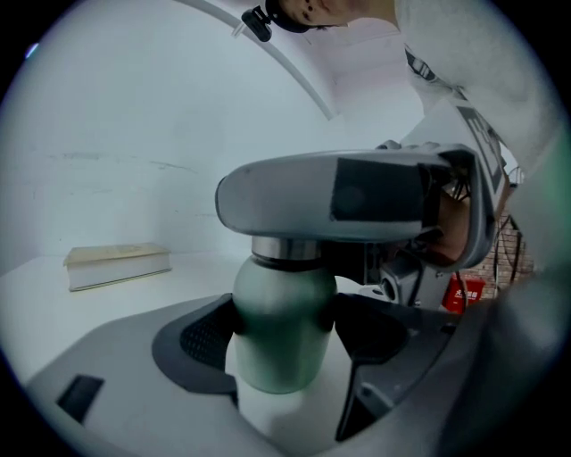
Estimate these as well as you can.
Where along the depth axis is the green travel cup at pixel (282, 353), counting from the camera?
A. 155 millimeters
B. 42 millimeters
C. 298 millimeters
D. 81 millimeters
D
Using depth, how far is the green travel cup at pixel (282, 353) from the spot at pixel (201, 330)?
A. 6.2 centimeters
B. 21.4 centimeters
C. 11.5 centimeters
A
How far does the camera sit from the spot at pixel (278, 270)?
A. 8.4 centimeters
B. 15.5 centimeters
A
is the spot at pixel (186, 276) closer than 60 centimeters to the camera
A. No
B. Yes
B
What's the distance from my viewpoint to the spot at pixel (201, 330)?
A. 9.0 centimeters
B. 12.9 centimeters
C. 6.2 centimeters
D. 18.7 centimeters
C
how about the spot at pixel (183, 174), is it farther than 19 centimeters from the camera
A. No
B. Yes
B
